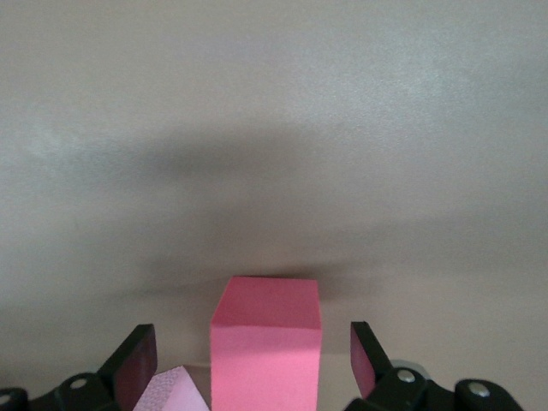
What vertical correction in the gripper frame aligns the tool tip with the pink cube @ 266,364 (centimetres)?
2.4 cm down
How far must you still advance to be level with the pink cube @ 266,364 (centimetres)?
0.7 cm
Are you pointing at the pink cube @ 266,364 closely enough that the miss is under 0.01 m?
nope
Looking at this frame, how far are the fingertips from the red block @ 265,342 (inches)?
0.5 in
